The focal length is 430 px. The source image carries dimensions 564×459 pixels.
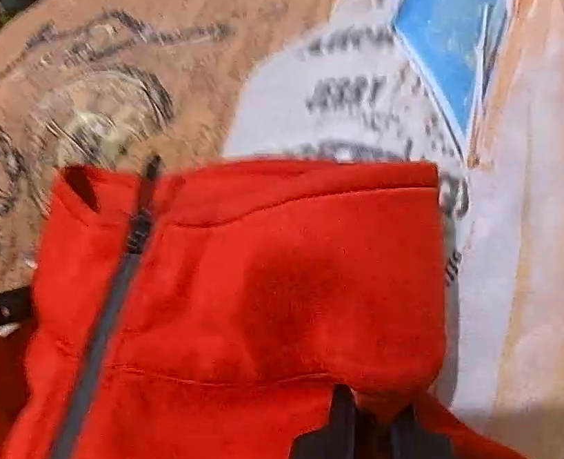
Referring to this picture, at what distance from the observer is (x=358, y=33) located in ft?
0.612

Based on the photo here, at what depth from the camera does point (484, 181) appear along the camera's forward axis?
5.80 inches

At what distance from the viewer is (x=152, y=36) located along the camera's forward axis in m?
0.309

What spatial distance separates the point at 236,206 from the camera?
0.142 m

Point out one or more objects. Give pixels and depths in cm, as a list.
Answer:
- dark zipper (100,321): 15.1 cm

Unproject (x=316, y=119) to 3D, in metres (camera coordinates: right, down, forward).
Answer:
(0.013, -0.044, 0.167)

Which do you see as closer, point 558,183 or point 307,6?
point 558,183

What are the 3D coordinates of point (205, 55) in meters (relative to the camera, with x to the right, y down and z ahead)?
(-0.059, -0.126, 0.287)

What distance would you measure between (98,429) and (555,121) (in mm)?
218

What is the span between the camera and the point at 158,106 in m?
0.284

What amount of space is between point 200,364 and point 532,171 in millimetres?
143

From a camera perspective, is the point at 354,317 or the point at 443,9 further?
the point at 443,9

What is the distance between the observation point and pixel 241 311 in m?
0.123

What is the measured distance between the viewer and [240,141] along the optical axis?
182 mm

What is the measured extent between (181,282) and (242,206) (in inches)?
1.28

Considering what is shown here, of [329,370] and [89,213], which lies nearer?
[329,370]

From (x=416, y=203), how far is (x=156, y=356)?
97 millimetres

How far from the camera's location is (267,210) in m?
0.133
